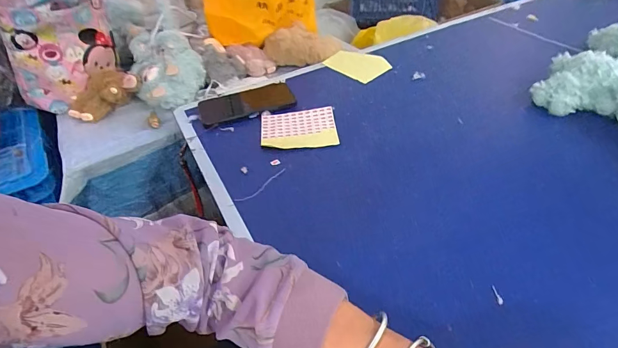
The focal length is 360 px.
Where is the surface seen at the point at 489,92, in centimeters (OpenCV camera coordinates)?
(30.9, -13.9, 61.9)

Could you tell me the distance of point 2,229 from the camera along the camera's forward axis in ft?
0.665

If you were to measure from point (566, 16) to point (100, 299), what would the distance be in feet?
3.551

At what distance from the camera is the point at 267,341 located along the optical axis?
29.0 cm

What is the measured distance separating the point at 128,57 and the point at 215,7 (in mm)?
218

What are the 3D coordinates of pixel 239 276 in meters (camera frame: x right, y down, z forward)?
(-0.060, 0.088, 0.313)

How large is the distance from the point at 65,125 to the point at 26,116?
0.079 m

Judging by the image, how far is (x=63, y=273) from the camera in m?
0.223

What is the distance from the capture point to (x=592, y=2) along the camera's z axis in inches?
34.95

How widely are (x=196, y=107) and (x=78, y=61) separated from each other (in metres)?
0.251

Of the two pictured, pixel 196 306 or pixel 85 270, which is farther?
pixel 196 306

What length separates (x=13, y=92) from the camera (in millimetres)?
684

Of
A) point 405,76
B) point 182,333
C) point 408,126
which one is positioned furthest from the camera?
point 405,76

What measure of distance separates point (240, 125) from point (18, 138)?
40.8 centimetres

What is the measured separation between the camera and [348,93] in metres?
0.655

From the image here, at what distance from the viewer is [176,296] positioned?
288mm

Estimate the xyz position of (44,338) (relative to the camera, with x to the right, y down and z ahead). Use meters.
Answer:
(-0.162, 0.101, 0.222)

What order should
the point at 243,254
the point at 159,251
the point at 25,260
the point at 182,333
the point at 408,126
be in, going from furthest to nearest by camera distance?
the point at 408,126 > the point at 182,333 > the point at 243,254 > the point at 159,251 > the point at 25,260

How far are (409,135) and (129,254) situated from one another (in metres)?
0.428

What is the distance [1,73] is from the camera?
2.209 feet

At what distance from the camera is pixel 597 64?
547 millimetres

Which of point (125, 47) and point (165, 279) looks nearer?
point (165, 279)

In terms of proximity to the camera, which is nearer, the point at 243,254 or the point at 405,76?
the point at 243,254
